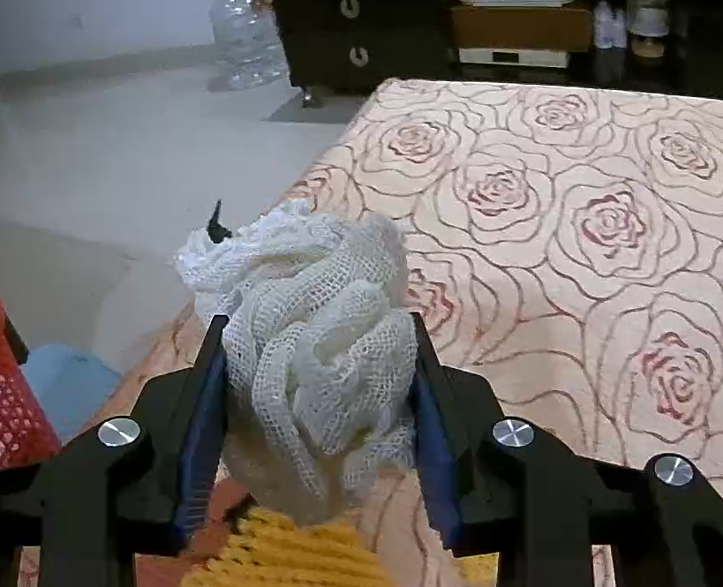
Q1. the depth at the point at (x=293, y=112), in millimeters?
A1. 1573

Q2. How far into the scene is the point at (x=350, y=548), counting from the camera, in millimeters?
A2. 180

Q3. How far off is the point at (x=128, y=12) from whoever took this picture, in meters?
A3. 2.131

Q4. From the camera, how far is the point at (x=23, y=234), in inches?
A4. 52.3

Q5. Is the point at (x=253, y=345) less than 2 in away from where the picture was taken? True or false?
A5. false

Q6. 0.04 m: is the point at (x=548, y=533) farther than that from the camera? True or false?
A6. true

